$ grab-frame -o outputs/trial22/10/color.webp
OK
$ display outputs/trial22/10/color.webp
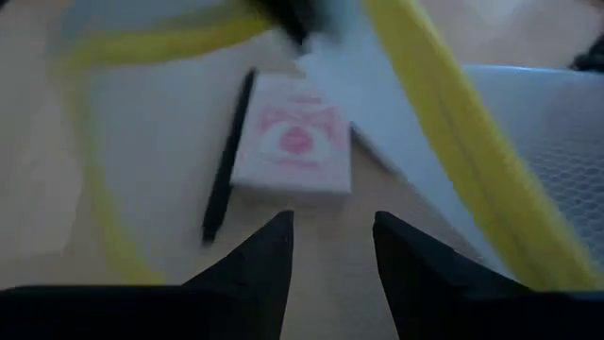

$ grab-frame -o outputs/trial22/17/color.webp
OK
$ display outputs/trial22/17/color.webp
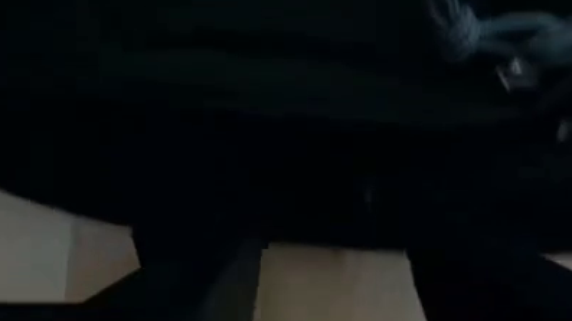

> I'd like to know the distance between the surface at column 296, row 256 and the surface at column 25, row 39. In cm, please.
around 11.6 cm
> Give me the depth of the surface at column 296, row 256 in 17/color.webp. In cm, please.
around 15.4 cm
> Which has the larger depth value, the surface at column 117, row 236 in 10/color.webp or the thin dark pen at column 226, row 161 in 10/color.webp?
the thin dark pen at column 226, row 161 in 10/color.webp
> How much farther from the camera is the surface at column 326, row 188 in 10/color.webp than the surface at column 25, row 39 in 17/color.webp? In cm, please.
3.3 cm
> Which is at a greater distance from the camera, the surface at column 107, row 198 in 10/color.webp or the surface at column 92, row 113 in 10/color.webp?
the surface at column 92, row 113 in 10/color.webp
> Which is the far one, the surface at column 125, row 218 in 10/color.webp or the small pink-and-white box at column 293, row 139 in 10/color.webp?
the small pink-and-white box at column 293, row 139 in 10/color.webp
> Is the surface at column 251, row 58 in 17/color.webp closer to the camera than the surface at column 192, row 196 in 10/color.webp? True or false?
true
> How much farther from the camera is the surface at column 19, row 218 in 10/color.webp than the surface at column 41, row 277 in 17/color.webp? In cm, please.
2.5 cm
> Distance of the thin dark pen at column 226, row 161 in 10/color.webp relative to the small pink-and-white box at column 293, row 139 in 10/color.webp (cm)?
around 4.8 cm
